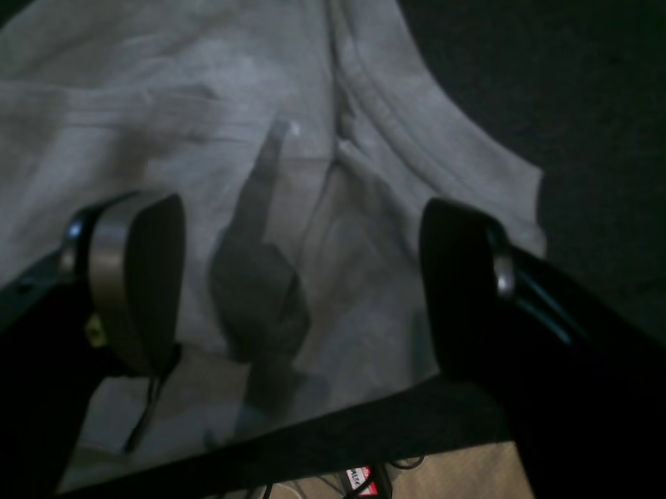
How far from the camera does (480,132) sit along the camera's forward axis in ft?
0.56

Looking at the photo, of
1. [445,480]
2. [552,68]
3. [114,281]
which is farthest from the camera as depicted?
[445,480]

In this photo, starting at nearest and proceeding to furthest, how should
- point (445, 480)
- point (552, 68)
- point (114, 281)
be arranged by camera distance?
point (114, 281)
point (552, 68)
point (445, 480)

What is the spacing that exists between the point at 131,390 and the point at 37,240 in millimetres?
81

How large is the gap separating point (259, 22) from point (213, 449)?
19.3cm

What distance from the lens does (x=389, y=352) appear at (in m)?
0.18

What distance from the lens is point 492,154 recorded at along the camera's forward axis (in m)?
0.17

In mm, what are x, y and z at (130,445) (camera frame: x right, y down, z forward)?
(-96, 93, 192)

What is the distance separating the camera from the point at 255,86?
173mm

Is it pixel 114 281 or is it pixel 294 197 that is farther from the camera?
pixel 294 197

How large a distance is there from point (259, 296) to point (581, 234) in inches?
5.08

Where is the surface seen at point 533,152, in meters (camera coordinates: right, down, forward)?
(0.077, -0.037, 0.172)

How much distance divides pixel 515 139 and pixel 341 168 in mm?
68

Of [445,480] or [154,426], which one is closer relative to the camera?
[154,426]

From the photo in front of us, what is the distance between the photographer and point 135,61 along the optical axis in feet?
0.59

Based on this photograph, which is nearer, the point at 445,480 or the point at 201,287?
the point at 201,287

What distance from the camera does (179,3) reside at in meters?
0.18

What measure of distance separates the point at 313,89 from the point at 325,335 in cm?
10.0

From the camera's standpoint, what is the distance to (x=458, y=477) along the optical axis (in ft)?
3.02

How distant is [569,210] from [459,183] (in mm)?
43

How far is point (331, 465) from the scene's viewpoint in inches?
7.72

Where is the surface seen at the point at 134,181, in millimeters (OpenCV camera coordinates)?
(-88, -30, 182)

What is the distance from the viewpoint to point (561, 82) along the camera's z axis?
0.17m
